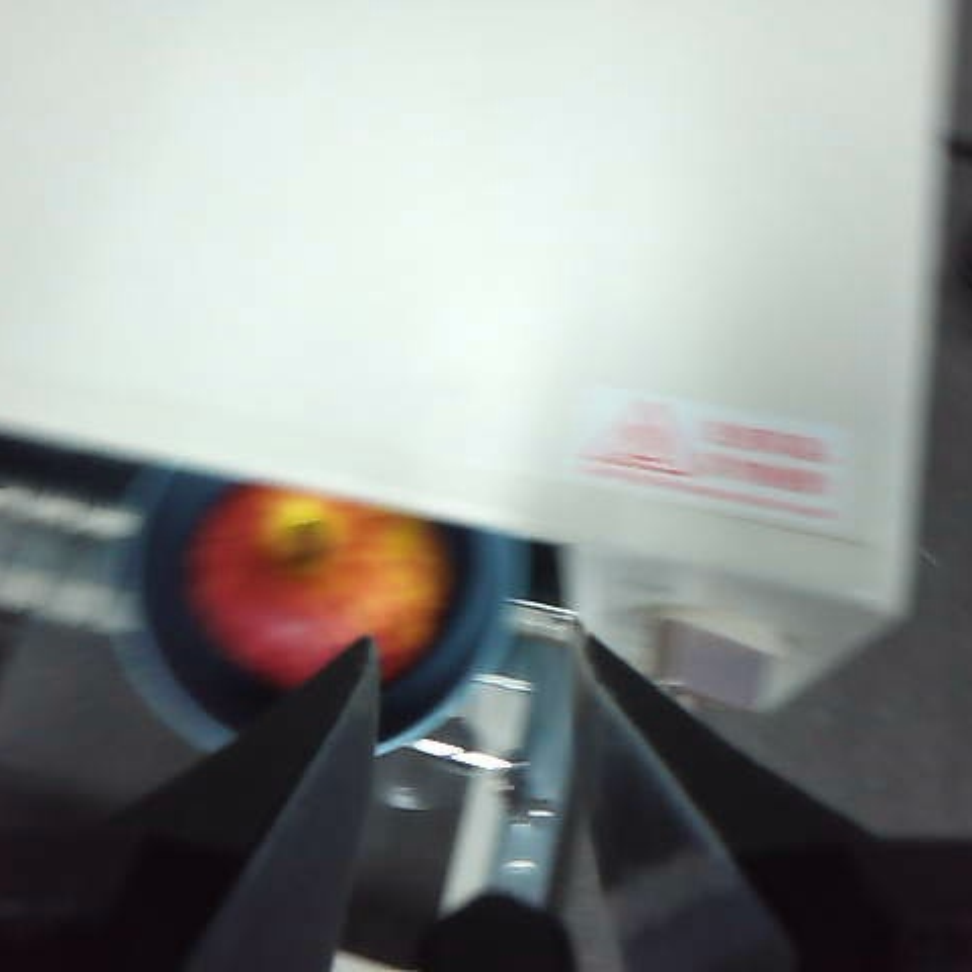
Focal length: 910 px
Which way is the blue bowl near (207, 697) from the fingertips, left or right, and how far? For the blue bowl: 7.6 cm left.
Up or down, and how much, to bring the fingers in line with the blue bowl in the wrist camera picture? Shift 7.6 cm down to line up.
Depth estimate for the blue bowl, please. Estimated at 25.6 cm.
